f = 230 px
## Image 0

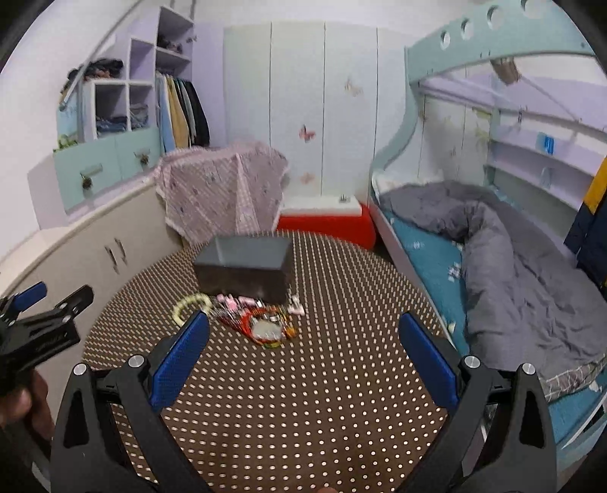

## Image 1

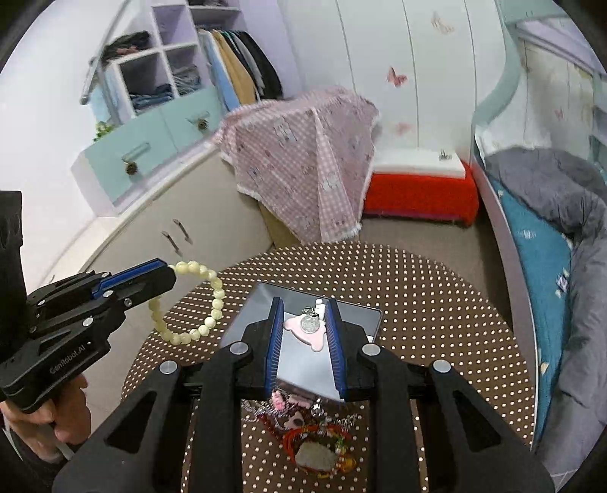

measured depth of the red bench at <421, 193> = 118.8 cm.
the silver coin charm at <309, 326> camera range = 12.1 cm.
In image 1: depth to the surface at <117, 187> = 62.9 cm.
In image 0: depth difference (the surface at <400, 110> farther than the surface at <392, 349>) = 118.1 cm.
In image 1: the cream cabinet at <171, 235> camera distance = 78.3 cm.
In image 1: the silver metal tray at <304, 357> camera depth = 18.8 cm.
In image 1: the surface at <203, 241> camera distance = 93.7 cm.
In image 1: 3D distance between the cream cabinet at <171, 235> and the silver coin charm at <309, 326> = 83.4 cm.
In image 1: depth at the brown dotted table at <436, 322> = 23.8 cm.
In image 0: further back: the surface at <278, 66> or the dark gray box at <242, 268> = The surface at <278, 66>.
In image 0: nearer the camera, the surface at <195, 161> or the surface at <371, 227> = The surface at <195, 161>.
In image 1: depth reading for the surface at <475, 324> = 21.7 cm.
